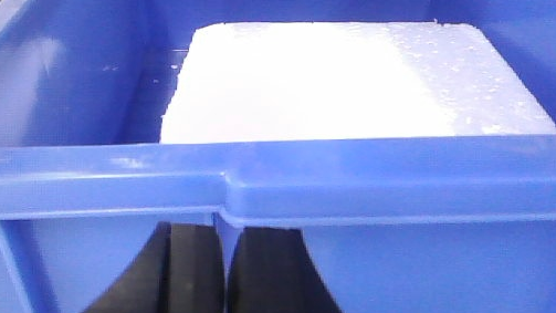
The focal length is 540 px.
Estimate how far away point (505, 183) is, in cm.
15.0
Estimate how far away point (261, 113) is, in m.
0.360
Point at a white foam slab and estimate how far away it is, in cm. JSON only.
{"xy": [347, 84], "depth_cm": 39.3}
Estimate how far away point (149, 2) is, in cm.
59.2
